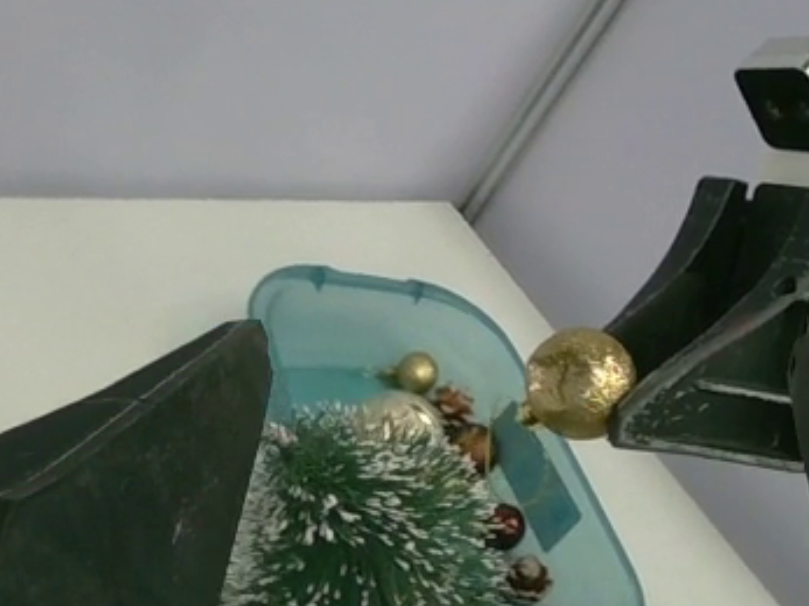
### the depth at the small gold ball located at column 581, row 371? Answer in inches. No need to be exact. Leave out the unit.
12

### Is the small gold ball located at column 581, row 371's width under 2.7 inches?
Yes

